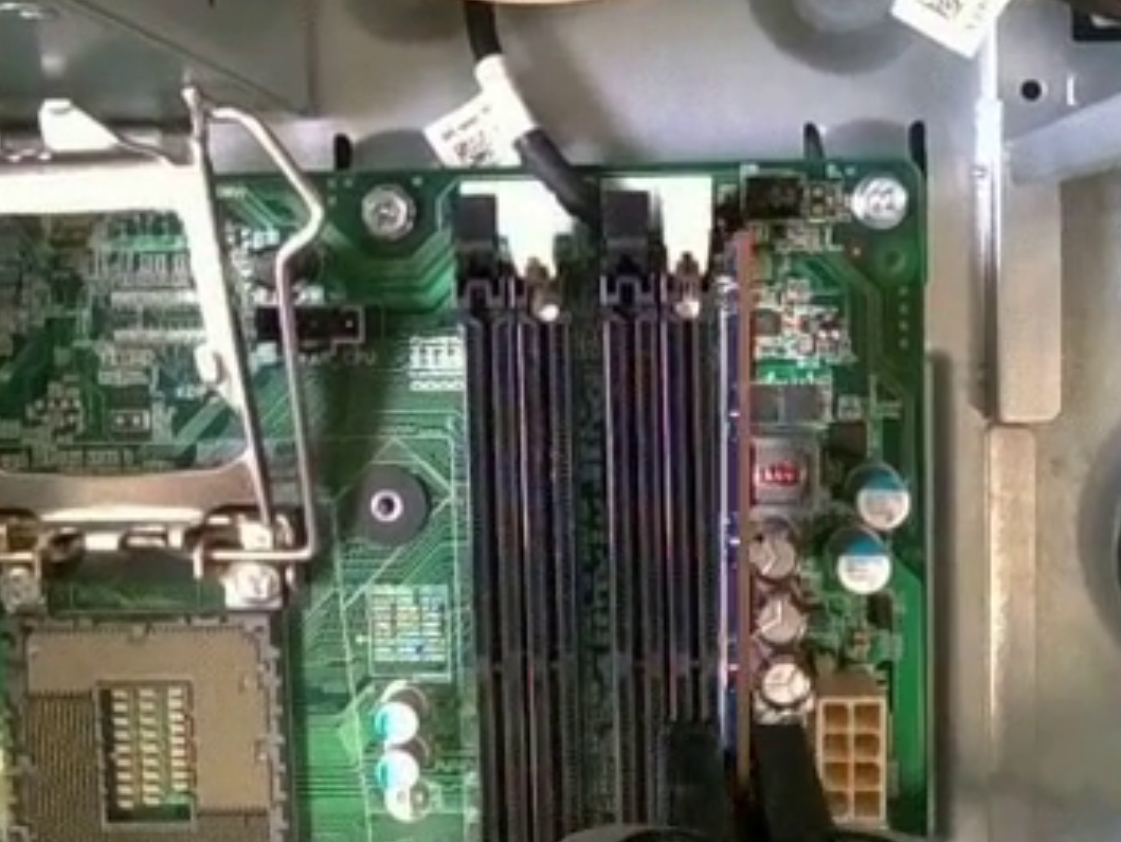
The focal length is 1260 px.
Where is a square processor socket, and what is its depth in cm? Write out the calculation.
Position in the image: (144, 722)
Edge pixels: (19, 759), (279, 749)
Size in the image = √((279 − 19)² + (759 − 749)²) = 260 px
Real size ≈ 4.0 cm
Distance from the camera = focal length × real size ÷ size in the image = 1260 × 4.0 ÷ 260 = 19.4 cm
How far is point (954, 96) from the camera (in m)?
0.193
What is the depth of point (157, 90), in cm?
15.5
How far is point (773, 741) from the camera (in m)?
0.151
